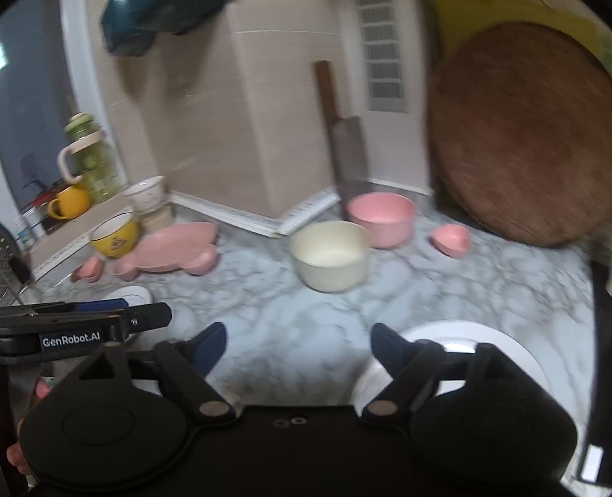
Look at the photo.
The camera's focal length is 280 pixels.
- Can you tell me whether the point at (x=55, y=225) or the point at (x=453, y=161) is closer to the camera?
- the point at (x=453, y=161)
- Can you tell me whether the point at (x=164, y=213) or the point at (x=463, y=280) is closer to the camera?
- the point at (x=463, y=280)
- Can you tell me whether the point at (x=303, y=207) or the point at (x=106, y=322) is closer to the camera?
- the point at (x=106, y=322)
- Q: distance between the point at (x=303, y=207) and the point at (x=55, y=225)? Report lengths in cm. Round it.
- about 65 cm
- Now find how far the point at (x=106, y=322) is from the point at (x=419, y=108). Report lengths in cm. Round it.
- about 51 cm
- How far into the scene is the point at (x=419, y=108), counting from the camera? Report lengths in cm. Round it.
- about 41 cm
